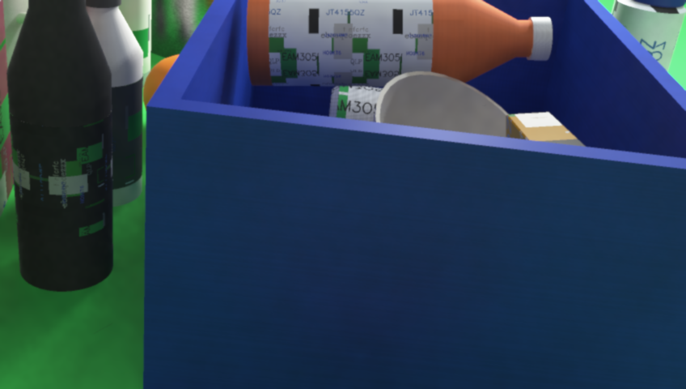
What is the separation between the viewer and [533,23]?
597 millimetres

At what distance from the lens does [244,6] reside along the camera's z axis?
0.644 metres

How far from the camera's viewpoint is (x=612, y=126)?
0.602 meters

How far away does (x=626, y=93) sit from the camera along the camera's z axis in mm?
582

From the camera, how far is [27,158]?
0.508 m

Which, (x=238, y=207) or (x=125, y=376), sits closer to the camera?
(x=238, y=207)

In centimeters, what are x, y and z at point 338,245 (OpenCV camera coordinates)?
(-0.2, 2.6, 43.0)

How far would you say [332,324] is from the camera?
0.452 meters

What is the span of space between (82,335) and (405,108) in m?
0.256

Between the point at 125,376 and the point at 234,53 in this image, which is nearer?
the point at 125,376

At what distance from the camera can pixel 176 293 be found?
0.446 metres

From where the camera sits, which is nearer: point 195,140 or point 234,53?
point 195,140

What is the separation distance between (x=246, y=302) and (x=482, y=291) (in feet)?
0.405

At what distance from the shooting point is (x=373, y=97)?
28.69 inches

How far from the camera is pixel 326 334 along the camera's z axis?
0.455 meters

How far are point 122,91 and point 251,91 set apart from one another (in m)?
0.180

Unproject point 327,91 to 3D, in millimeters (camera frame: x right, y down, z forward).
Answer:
(-15, -96, 802)

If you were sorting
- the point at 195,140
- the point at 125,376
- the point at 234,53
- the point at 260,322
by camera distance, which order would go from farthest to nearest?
1. the point at 234,53
2. the point at 125,376
3. the point at 260,322
4. the point at 195,140

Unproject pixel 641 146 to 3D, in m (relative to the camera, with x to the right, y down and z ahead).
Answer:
(0.191, -0.031, 0.543)

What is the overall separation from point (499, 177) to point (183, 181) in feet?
0.505

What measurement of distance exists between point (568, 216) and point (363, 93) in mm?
340

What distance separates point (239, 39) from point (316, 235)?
0.831 ft

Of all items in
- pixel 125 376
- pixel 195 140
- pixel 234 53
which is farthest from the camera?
pixel 234 53
